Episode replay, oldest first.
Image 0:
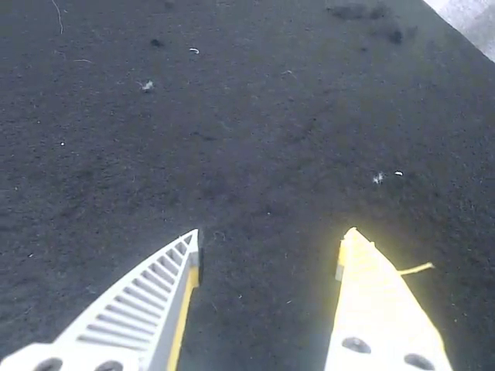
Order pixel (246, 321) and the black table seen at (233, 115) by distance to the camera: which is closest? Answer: Looks like pixel (246, 321).
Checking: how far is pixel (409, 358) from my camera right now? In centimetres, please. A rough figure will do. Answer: Close to 7 centimeters.
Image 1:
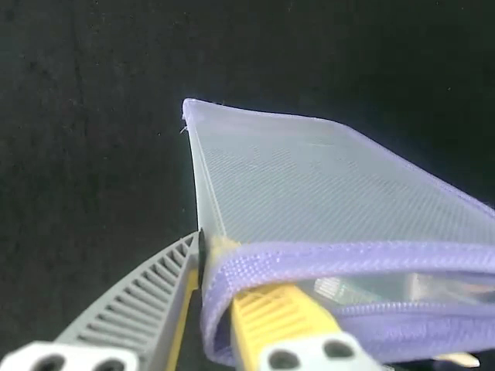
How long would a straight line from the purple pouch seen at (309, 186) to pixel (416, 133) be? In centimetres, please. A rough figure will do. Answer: About 15 centimeters, straight-line.
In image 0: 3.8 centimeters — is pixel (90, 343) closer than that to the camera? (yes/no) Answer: No.
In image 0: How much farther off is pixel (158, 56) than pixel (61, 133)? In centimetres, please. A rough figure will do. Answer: The gap is 6 centimeters.
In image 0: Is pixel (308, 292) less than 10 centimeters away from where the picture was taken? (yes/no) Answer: No.
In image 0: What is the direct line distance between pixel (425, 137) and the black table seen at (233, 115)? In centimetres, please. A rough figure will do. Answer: 16 centimeters
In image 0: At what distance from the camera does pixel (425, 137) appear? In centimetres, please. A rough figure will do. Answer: About 30 centimeters.
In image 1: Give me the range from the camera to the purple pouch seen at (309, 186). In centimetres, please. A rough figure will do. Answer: 20 centimeters or so.
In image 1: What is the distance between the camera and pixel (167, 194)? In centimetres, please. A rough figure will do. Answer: 31 centimeters or so.
